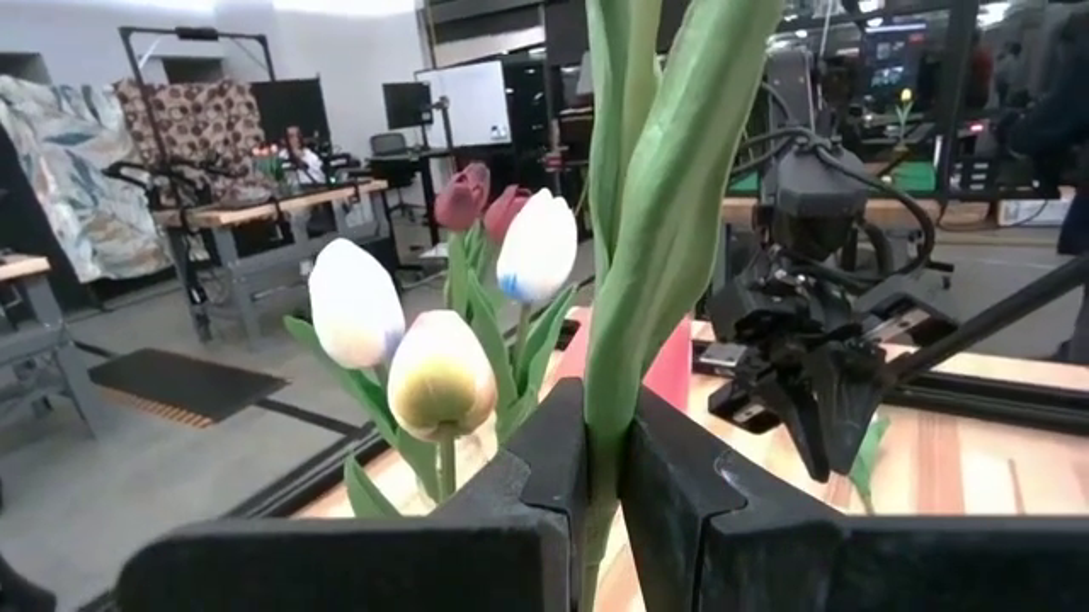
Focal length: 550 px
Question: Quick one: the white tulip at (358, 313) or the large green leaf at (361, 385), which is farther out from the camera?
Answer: The large green leaf lies farther out.

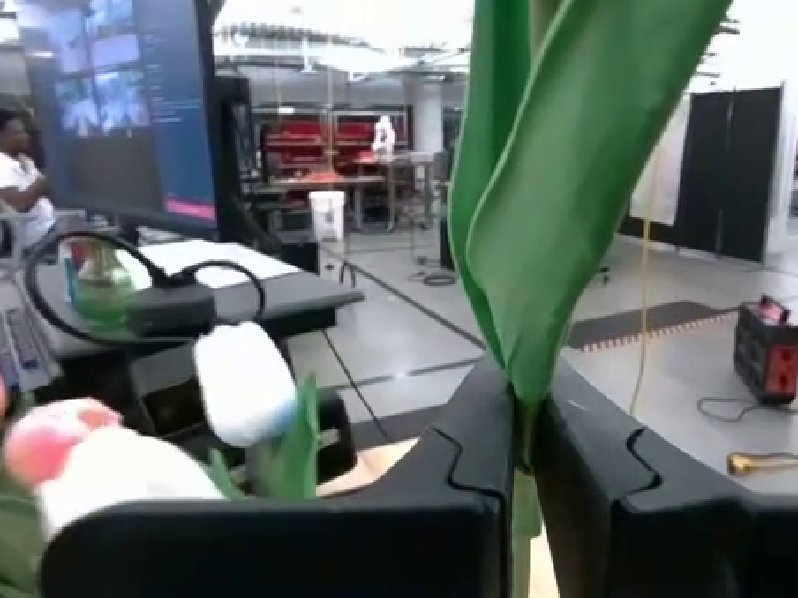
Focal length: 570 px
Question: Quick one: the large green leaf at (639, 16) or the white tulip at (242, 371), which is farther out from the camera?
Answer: The white tulip lies farther out.

